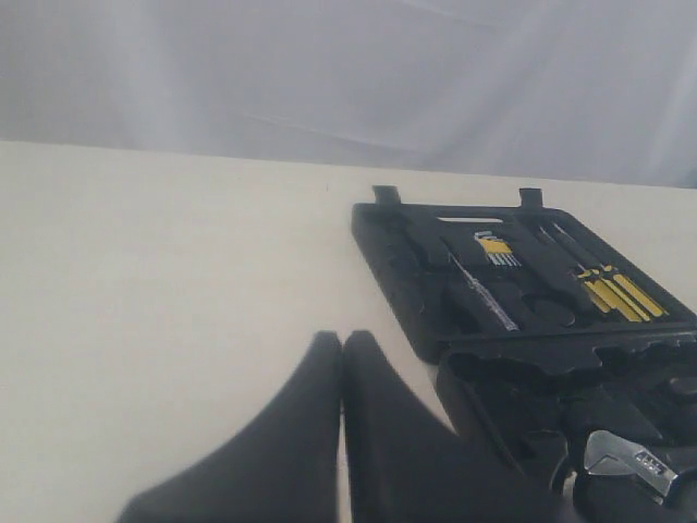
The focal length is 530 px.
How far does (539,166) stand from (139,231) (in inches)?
37.94

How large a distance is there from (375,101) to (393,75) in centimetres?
5.9

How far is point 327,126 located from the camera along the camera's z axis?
3.405 ft

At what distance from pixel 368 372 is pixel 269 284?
1.188 ft

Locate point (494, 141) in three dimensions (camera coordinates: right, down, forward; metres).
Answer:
(0.315, -0.204, 1.140)

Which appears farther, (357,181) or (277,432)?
(357,181)

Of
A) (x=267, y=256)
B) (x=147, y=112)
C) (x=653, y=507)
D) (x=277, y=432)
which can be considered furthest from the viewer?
(x=147, y=112)

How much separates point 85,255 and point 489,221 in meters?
0.40

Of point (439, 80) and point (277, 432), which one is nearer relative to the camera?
point (277, 432)

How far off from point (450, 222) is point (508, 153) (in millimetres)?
661

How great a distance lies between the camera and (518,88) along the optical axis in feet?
3.58

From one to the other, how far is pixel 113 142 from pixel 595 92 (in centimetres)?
94.4

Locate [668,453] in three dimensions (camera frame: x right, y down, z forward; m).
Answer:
(0.196, 0.132, 0.329)

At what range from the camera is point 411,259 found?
0.49 meters

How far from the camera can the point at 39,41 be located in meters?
0.80

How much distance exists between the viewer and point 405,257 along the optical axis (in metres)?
0.49

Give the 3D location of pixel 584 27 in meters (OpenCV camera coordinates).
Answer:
(0.458, -0.403, 1.043)

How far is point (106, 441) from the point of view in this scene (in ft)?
1.00

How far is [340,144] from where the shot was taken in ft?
3.49

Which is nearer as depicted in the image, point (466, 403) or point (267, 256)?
point (466, 403)

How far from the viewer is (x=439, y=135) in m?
1.10

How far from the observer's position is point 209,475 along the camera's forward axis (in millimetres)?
64

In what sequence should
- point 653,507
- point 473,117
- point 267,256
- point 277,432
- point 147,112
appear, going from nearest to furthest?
1. point 277,432
2. point 653,507
3. point 267,256
4. point 147,112
5. point 473,117
